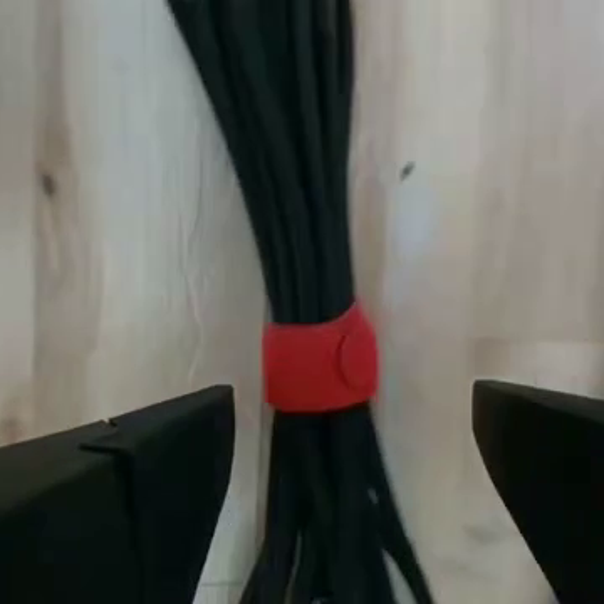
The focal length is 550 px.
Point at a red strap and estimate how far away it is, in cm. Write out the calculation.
Pixel: (321, 364)
Endpoints: (263, 376), (376, 349)
Size in the image = √((376 - 263)² + (376 - 349)²) = 116 px
Real size ≈ 2.3 cm
Depth = focal length × real size / size in the image = 550 × 2.3 / 116 = 10.9 cm
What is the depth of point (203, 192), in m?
0.108
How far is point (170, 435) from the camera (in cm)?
7.0
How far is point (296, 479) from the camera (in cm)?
11.4
